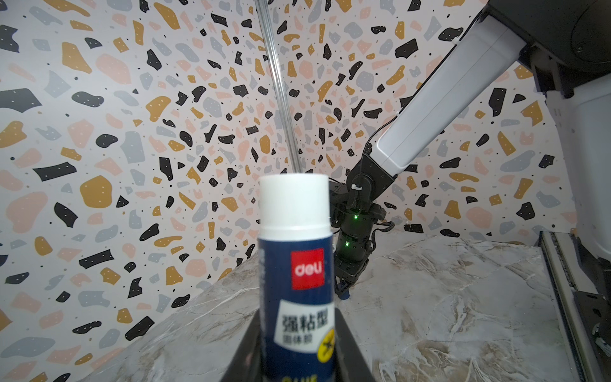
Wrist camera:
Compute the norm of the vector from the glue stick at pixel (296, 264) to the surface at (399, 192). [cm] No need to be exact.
Straight line: 73 centimeters.
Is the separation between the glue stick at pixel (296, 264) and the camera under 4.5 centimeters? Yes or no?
No
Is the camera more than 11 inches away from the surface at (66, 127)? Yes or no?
Yes
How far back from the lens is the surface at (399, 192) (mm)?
That's 711 millimeters.
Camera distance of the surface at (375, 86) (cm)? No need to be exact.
I'd estimate 66 centimeters.
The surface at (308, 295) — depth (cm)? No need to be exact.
The depth is 6 centimeters.
